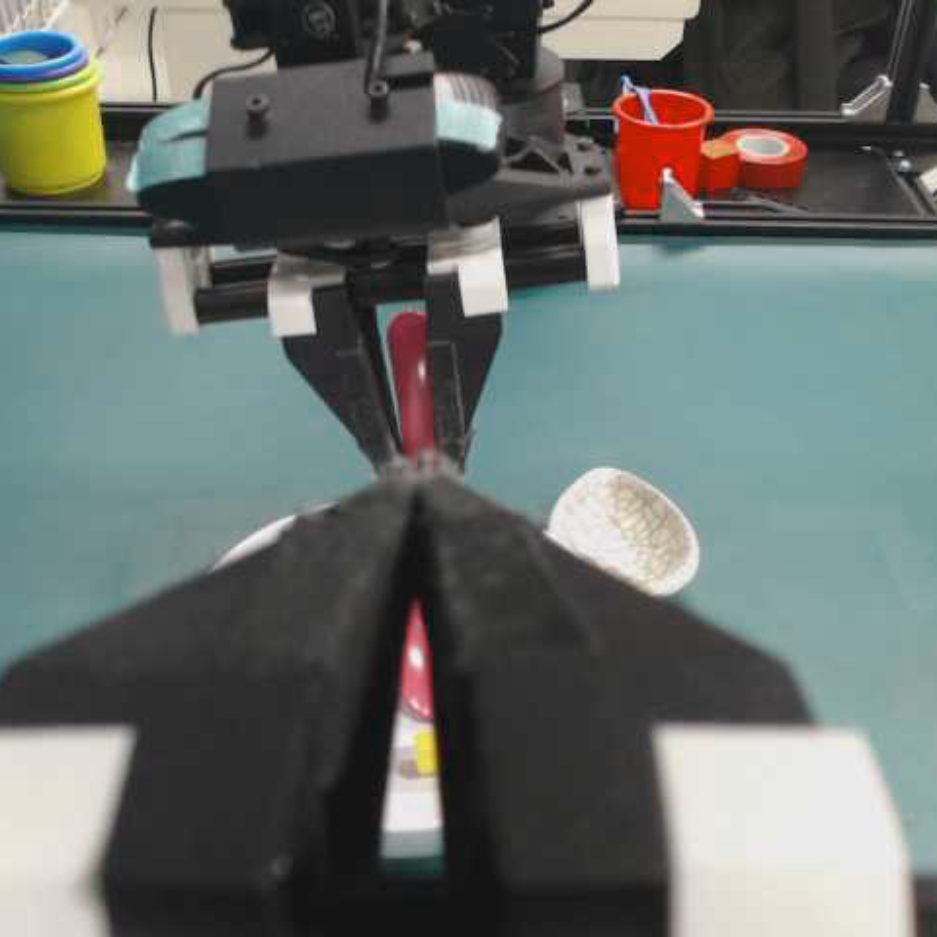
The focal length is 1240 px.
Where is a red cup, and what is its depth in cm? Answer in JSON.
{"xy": [662, 143], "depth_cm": 78.1}
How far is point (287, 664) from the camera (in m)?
0.067
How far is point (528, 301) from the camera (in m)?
0.696
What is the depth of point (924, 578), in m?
0.521
